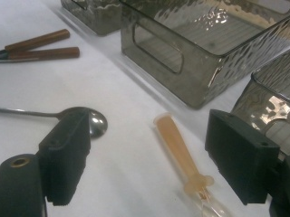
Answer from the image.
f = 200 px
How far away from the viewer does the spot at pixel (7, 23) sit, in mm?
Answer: It's 330 millimetres away.
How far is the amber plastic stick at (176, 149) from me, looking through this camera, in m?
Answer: Roughly 0.187 metres from the viewpoint.
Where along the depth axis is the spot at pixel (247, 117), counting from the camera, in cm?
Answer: It's about 18.1 centimetres away.
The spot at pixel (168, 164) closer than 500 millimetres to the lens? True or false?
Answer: true
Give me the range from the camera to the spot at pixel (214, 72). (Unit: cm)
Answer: Maybe 19.1 centimetres.
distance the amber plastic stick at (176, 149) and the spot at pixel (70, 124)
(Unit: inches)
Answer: My estimate is 5.0 inches.
